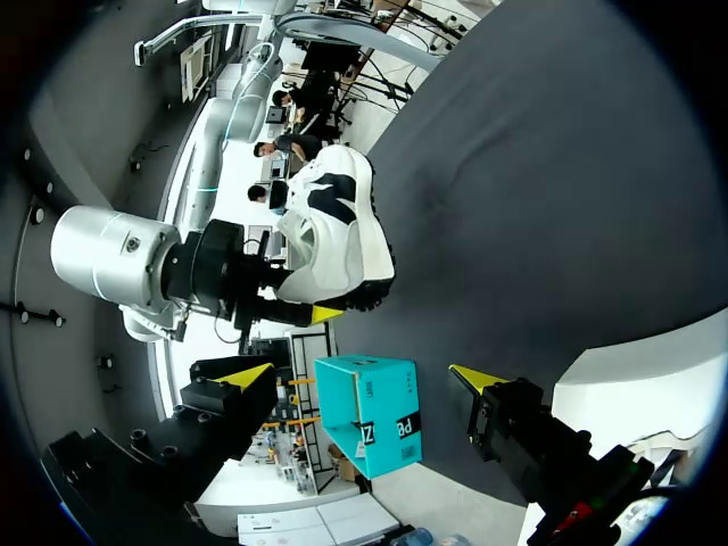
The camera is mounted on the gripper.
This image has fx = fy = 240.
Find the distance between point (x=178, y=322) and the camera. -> 18.3 cm
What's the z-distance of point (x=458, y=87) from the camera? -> 36.6 cm
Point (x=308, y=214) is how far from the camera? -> 26.5 cm
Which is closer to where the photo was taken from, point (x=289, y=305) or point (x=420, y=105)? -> point (x=289, y=305)
